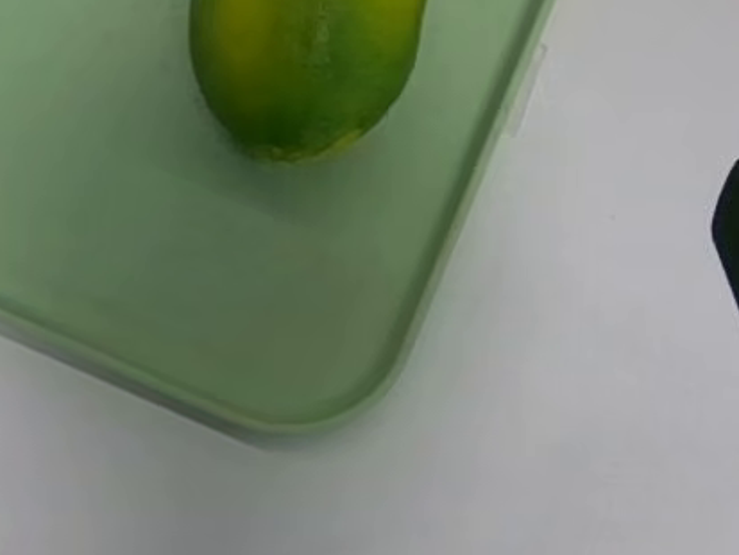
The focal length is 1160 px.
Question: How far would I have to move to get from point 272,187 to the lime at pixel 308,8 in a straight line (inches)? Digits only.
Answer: 2.7

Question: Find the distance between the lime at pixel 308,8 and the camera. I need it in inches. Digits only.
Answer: 11.5

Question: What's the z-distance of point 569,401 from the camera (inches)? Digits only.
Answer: 13.1

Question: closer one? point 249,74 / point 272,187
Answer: point 249,74

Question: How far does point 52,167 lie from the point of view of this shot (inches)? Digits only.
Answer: 13.6

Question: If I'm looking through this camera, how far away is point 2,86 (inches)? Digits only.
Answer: 13.8

